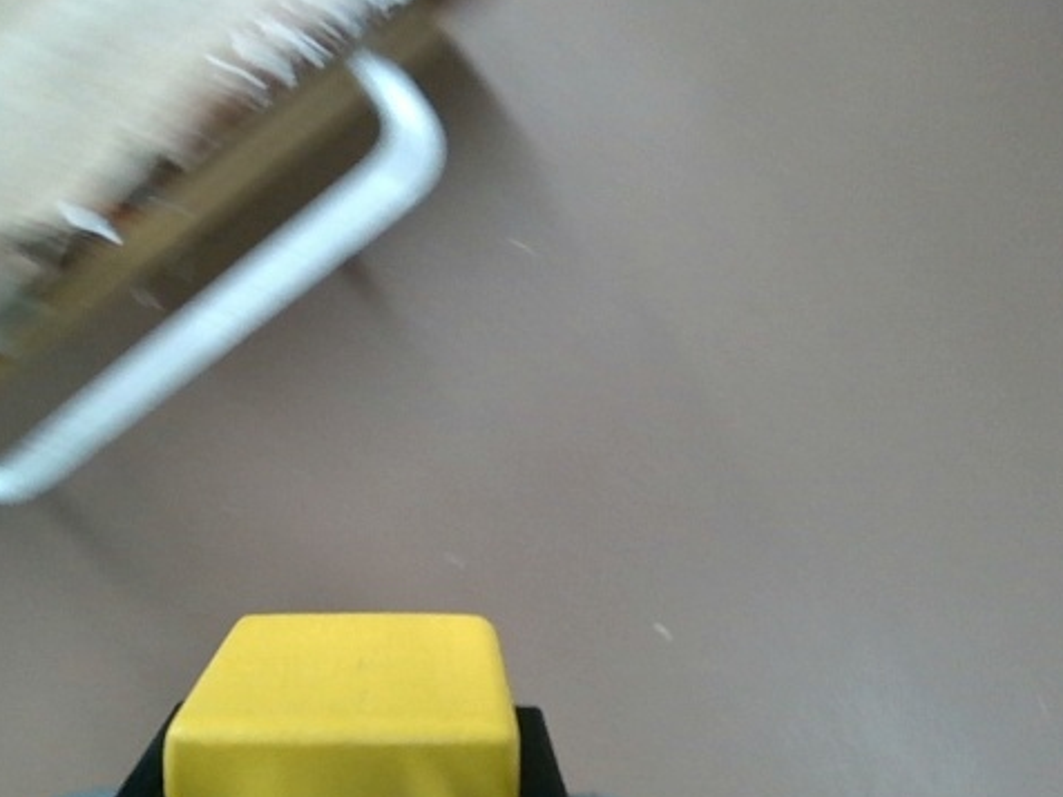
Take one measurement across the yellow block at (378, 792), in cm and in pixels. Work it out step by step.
Real size ≈ 4.9 cm
Edge pixels: (166, 792), (516, 792)
Size in the image = 516 - 166 = 350 px
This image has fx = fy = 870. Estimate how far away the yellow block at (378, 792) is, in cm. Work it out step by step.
Depth = focal length * real size / size in the image = 870 * 4.9 / 350 = 12.2 cm
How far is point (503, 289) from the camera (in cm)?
38.3
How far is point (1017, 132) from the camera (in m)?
0.384
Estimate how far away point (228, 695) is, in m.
0.131
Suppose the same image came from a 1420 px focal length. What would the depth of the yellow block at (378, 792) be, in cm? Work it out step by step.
Depth = focal length * real size / size in the image = 1420 * 4.9 / 350 = 19.9 cm
